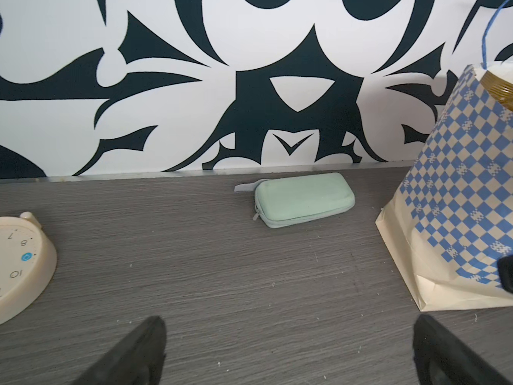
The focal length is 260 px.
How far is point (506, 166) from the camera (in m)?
0.26
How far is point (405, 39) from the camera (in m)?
0.44
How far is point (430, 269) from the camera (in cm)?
35.9
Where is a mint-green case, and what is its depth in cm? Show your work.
Location: (302, 199)
Edge pixels: (254, 207), (350, 187)
Span in pixels = √((350 − 254)² + (207 − 187)²) = 98 px
Physical span ≈ 17.7 cm
Depth = focal length × physical span ÷ span in pixels = 260 × 17.7 ÷ 98 = 47.0 cm
